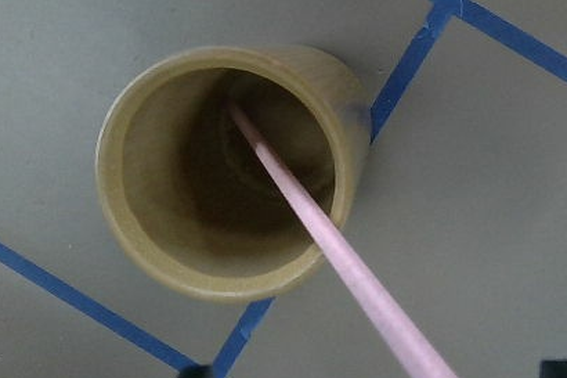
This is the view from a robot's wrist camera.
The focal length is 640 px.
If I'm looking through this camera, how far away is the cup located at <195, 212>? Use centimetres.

25.5 cm

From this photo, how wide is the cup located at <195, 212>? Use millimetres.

85 mm

